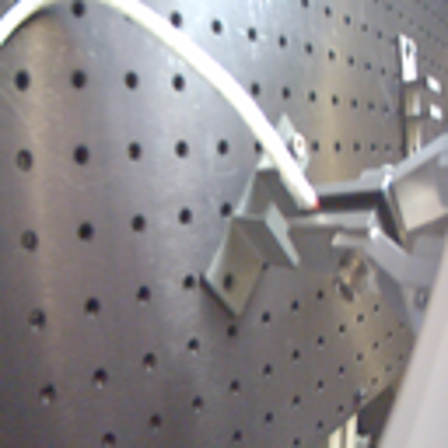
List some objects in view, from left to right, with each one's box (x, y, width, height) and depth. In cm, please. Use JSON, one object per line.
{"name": "metal bracket", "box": [203, 116, 105, 199], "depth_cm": 18.9}
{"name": "metal bracket", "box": [399, 35, 45, 123], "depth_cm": 30.2}

